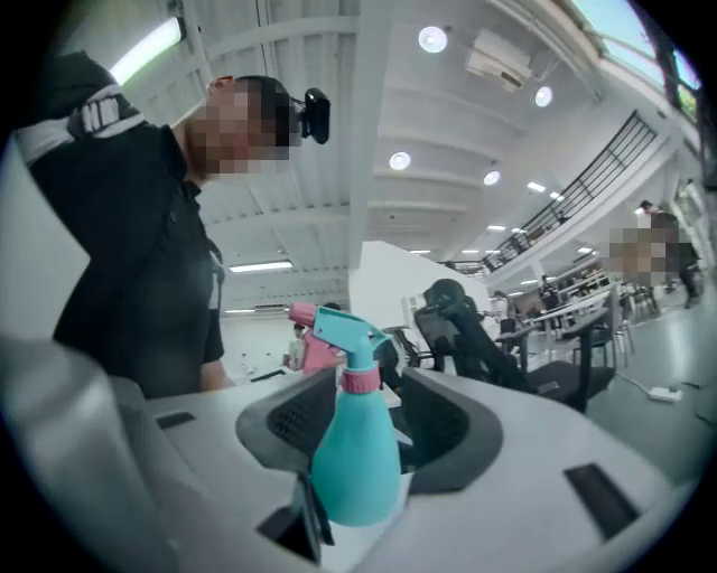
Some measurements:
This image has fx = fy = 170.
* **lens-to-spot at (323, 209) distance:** 2.12 m
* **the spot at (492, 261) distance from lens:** 6.20 m
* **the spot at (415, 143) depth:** 3.89 m
